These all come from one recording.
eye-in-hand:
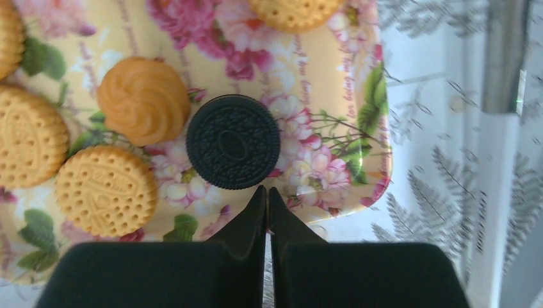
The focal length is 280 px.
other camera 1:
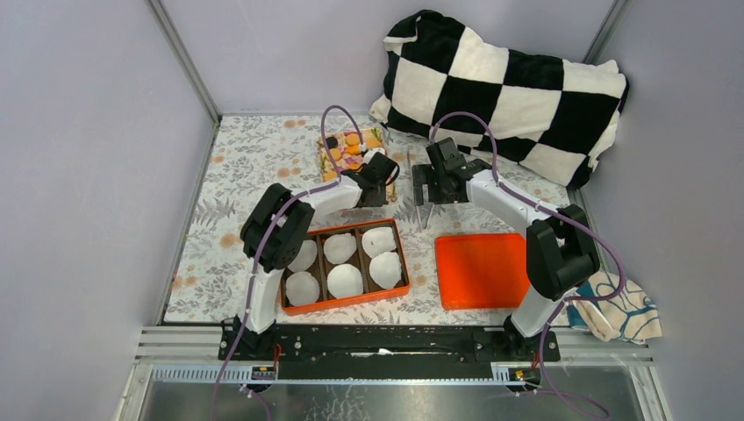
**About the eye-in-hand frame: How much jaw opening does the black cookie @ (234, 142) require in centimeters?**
about 4.3 cm

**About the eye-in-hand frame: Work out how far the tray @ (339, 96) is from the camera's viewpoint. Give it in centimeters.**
about 14.2 cm

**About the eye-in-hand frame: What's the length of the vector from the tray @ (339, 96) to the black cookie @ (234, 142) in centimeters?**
about 5.9 cm

